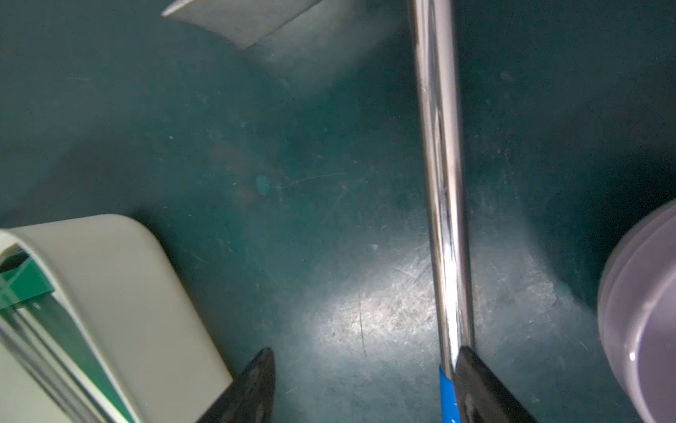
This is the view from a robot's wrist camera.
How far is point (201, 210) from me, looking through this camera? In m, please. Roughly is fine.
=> 0.24 meters
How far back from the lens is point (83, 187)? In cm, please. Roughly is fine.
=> 29 centimeters
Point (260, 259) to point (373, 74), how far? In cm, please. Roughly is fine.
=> 16 centimeters
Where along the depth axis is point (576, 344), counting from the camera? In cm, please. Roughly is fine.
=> 15 centimeters
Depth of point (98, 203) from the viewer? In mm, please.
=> 285 millimeters
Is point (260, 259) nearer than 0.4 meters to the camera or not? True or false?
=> true
